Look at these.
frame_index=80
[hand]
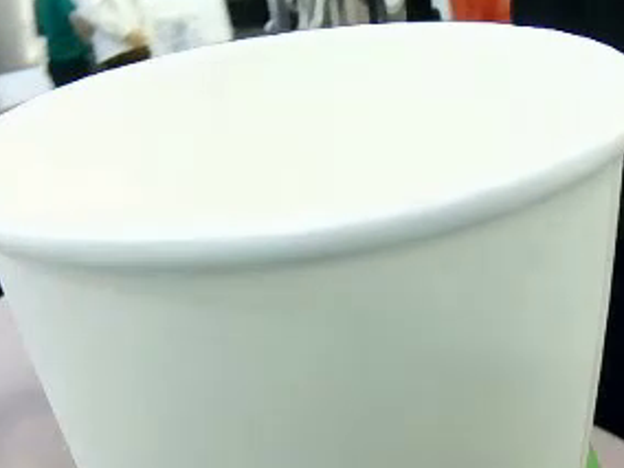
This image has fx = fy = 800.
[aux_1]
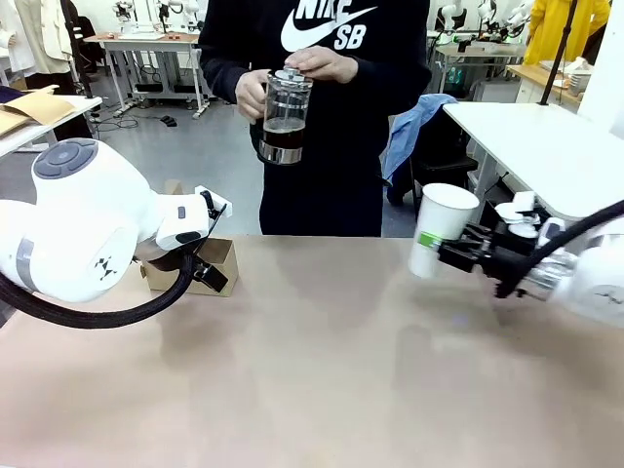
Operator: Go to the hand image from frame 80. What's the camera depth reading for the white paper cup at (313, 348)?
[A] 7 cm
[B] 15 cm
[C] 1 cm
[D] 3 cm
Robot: A
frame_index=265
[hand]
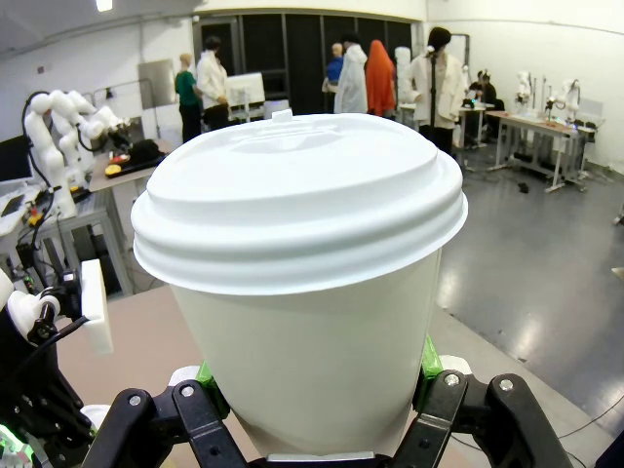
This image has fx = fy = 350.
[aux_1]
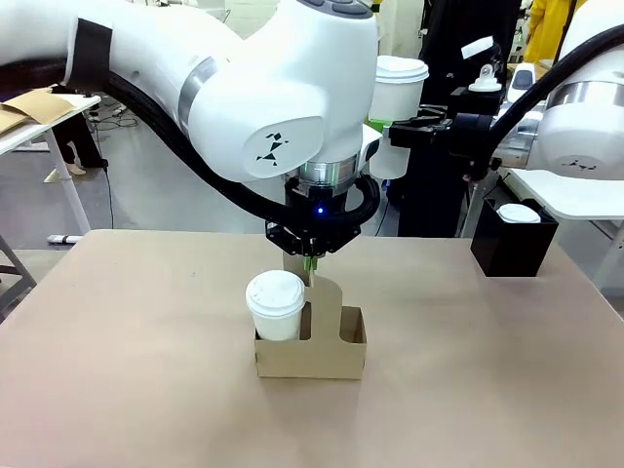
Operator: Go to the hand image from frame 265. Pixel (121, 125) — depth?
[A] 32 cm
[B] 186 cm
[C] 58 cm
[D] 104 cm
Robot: B
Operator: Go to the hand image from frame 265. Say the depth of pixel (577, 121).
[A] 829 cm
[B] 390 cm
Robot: B
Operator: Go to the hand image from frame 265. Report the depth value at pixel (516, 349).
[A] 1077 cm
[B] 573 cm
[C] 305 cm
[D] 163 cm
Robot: D
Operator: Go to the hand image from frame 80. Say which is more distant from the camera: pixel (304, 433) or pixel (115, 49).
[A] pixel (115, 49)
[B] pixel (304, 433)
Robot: A
